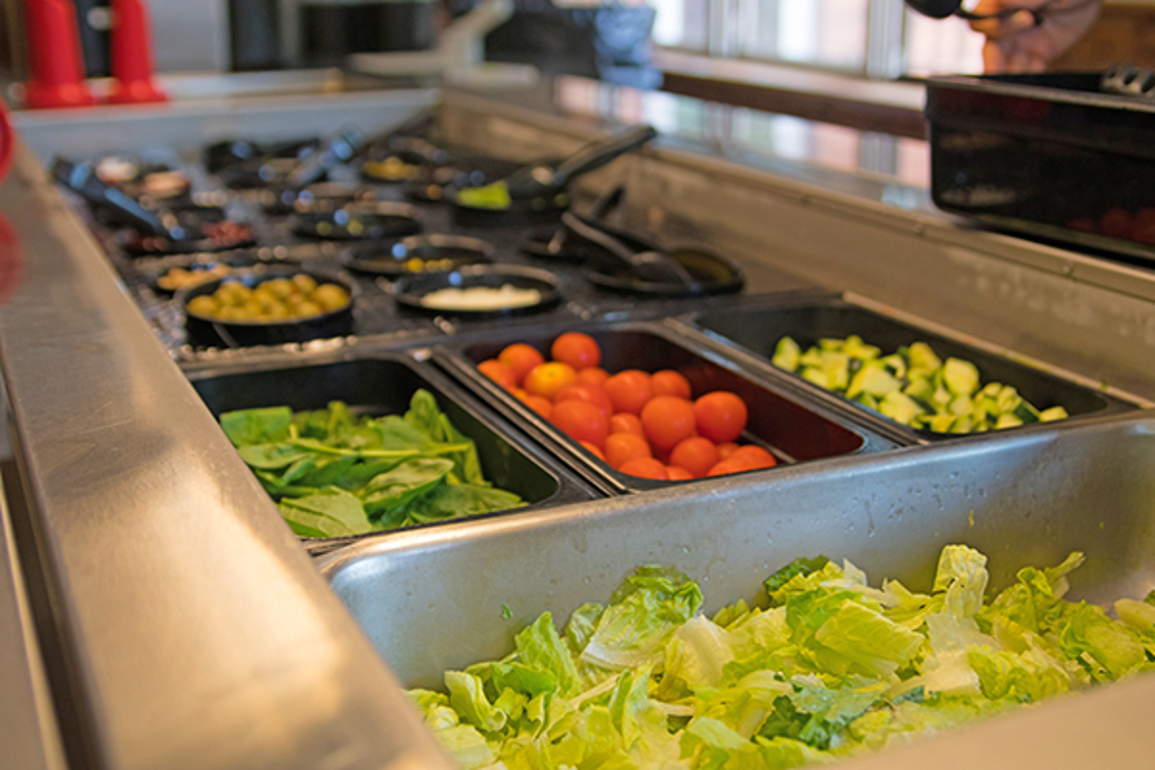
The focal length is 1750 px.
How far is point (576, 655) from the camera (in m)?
0.866
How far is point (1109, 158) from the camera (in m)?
1.000
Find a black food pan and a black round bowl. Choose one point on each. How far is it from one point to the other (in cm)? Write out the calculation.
Black food pan: at (894, 337), depth ≈ 118.3 cm
Black round bowl: at (264, 328), depth ≈ 114.7 cm
Gap across the image ≈ 42.0 cm
Depth gap = 118.3 − 114.7 = 3.6 cm
Total distance = √(gap across the image² + depth gap²) = √(42.0² + 3.6²) = 42.2 cm
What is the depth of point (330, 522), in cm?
90.1
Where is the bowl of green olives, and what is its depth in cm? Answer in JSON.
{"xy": [268, 308], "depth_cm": 121.3}
